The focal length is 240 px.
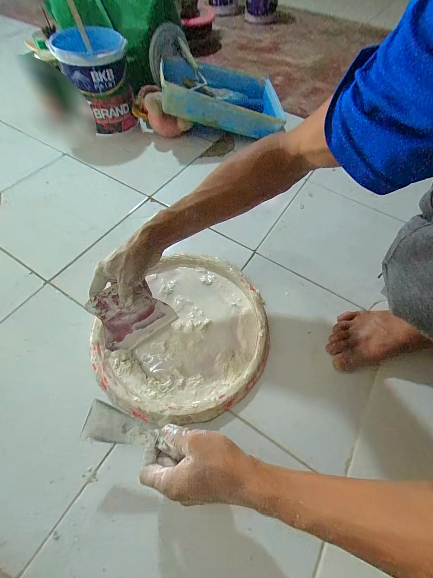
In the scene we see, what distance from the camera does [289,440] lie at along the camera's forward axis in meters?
0.381

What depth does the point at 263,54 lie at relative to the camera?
116.7 centimetres

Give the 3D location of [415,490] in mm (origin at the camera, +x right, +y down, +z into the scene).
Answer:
(163, 165, 201)

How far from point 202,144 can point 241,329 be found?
619mm

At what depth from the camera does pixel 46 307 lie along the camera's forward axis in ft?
1.522

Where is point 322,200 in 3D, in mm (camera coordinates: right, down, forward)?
(276, -231, 637)

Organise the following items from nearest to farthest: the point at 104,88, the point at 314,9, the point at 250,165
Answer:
the point at 250,165 < the point at 104,88 < the point at 314,9

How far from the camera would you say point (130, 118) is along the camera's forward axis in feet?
2.356

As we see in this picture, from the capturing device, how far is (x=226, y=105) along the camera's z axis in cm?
66.2

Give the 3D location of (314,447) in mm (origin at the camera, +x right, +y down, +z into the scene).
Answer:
(151, 244, 377)

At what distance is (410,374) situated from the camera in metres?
0.425

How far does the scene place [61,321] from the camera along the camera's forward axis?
1.487 feet

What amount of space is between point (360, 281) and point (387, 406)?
0.793 feet

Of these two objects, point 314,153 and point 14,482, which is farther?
point 14,482

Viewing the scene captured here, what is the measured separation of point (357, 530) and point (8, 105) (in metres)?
1.965

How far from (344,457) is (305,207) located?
531 mm

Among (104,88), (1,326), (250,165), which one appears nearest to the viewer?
(250,165)

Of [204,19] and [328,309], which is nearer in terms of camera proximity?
[328,309]

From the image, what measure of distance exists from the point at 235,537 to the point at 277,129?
3.032 feet

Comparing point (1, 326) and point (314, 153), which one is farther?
point (1, 326)

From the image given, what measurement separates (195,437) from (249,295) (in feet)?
0.884

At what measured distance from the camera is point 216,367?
0.411 meters

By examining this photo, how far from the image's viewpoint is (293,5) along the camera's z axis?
161.4 cm
